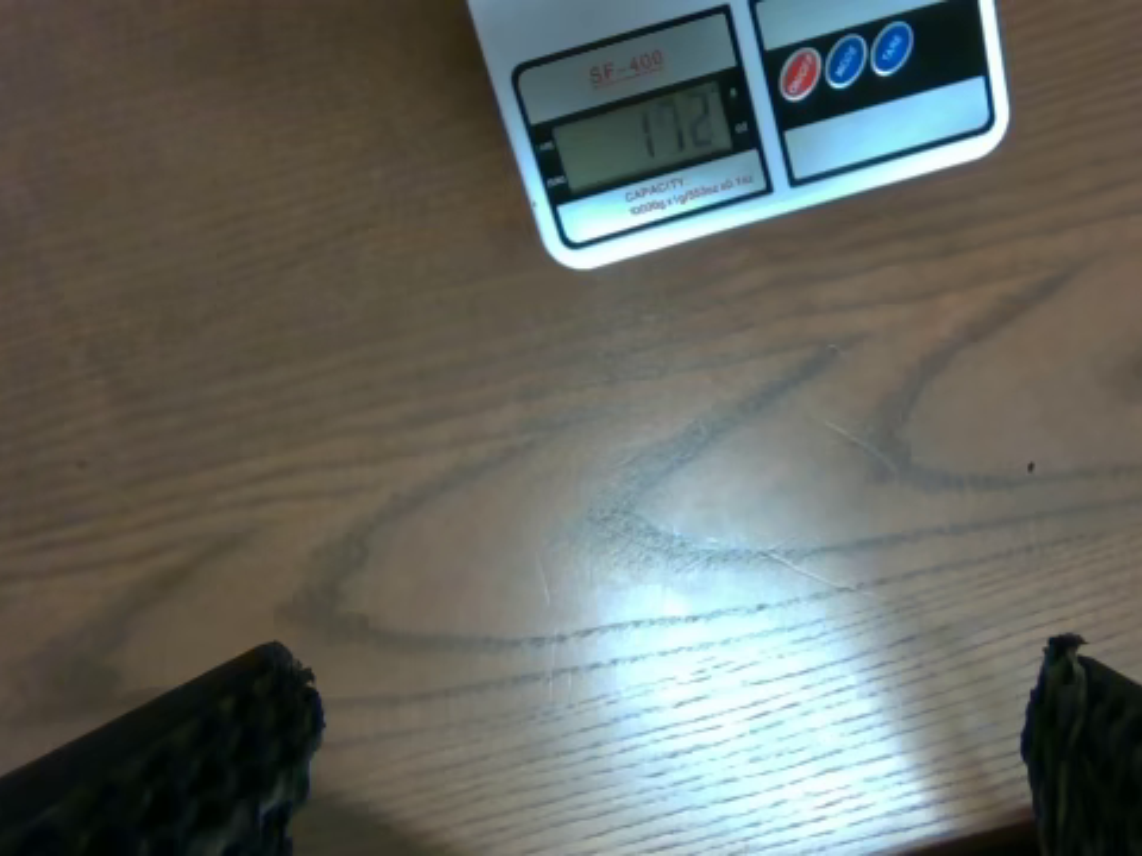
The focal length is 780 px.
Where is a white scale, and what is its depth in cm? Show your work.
Pixel: (707, 117)
Edges: (510, 134), (1002, 134)
Span in pixels = 1002 − 510 = 492 px
True span ≈ 15.3 cm
Depth = focal length × true span / span in pixels = 780 × 15.3 / 492 = 24.3 cm
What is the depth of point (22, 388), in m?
0.257
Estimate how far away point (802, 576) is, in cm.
27.8
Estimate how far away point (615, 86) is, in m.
0.230
